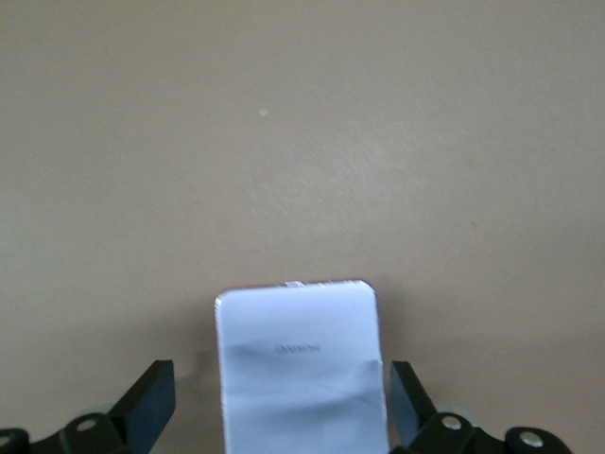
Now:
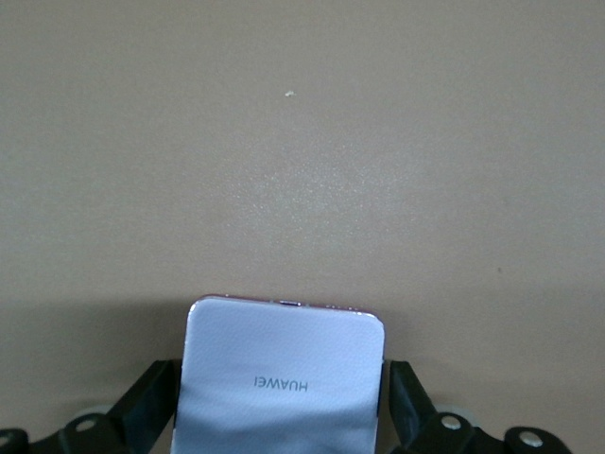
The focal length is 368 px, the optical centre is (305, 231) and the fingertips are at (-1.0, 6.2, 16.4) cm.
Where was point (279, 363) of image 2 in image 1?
[294, 333]
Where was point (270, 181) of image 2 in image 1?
[262, 188]
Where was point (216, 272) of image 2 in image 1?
[233, 271]
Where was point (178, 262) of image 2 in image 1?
[201, 268]
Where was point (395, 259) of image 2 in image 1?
[379, 233]
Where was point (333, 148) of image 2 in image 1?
[309, 150]
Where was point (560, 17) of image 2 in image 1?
out of view
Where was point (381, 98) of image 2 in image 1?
[342, 98]
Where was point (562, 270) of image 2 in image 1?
[532, 213]
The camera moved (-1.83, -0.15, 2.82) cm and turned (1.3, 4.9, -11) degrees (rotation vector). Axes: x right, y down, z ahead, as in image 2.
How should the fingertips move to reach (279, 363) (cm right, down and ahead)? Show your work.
In image 1: (294, 333)
Lens distortion: small
Corrected for the turn = (294, 333) rotated by (-1.3, -4.9, 11) degrees = (242, 336)
Disparity in x = 242 - 279 = -37 px
Pixels from centre = 242 - 305 = -63 px
Depth = (focal length * move right - pixels from centre * move ahead) / disparity = (368 * (-1.83) - (-63) * 2.82) / (-37) = (-673.44 - (-177.66)) / (-37) = -495.78 / (-37) = 13.4 cm
Right of the camera = (x - centre x) * depth / focal length = (279 - 305) * 13.4 / 368 = -0.9 cm
Down from the camera = (y - centre y) * depth / focal length = (363 - 231) * 13.4 / 368 = 4.8 cm
From the fingertips = (right, down, depth) - fingertips = (-0.9, 4.8, 13.4) - (-1.0, 6.2, 16.4) = (0.1, -1.4, -3.0) cm
Would closing now pinch that exact spot? maybe
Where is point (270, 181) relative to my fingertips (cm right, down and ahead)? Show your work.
In image 1: (262, 188)
Lens distortion: small
Corrected for the turn = (262, 188) rotated by (-1.3, -4.9, 11) degrees = (238, 185)
Disparity in x = 238 - 270 = -32 px
Pixels from centre = 238 - 305 = -67 px
Depth = (focal length * move right - pixels from centre * move ahead) / disparity = (368 * (-1.83) - (-67) * 2.82) / (-32) = (-673.44 - (-188.94)) / (-32) = -484.5 / (-32) = 15.1 cm
Right of the camera = (x - centre x) * depth / focal length = (270 - 305) * 15.1 / 368 = -1.4 cm
Down from the camera = (y - centre y) * depth / focal length = (181 - 231) * 15.1 / 368 = -2.1 cm
From the fingertips = (right, down, depth) - fingertips = (-1.4, -2.1, 15.1) - (-1.0, 6.2, 16.4) = (-0.4, -8.3, -1.3) cm
Would closing now pinch that exact spot? no
